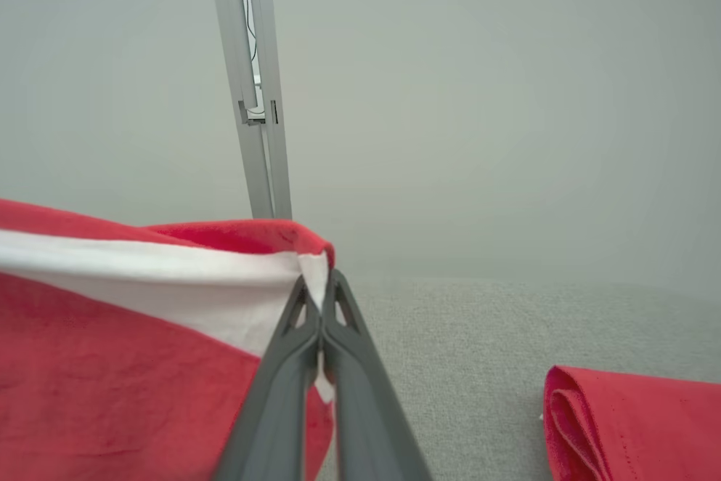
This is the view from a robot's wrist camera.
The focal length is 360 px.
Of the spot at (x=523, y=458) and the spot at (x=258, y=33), the spot at (x=523, y=458) is lower.
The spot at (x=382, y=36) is 8.9 inches above the work surface.
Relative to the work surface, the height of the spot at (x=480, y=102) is 5.6 inches.
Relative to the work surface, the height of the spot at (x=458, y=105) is 5.4 inches.
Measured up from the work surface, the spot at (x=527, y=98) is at 5.9 inches.
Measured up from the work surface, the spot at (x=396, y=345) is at 0.0 inches.
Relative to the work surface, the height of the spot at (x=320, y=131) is 3.8 inches.
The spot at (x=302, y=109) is 5.0 inches above the work surface.
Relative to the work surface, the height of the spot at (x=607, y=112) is 5.3 inches.
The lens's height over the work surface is 8.0 inches.
